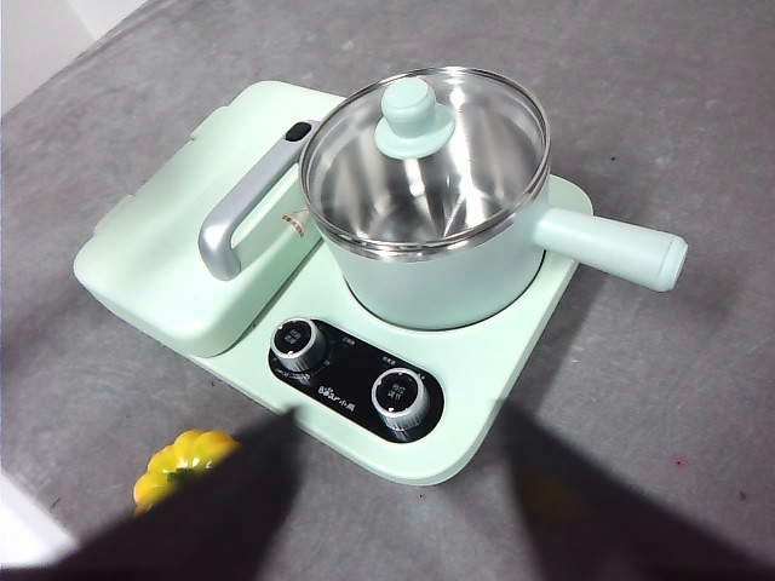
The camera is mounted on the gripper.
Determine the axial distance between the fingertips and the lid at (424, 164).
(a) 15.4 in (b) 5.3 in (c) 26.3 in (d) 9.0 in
(d) 9.0 in
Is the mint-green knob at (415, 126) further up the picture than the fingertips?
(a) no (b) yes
(b) yes
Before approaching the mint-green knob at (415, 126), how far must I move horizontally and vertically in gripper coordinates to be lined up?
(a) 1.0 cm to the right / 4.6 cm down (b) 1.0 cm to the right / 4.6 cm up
(b) 1.0 cm to the right / 4.6 cm up
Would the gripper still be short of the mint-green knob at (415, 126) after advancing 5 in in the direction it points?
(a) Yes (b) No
(a) Yes
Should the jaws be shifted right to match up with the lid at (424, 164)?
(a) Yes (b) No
(a) Yes
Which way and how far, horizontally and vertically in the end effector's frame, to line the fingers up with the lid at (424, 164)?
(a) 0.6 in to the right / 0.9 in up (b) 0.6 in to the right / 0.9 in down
(a) 0.6 in to the right / 0.9 in up
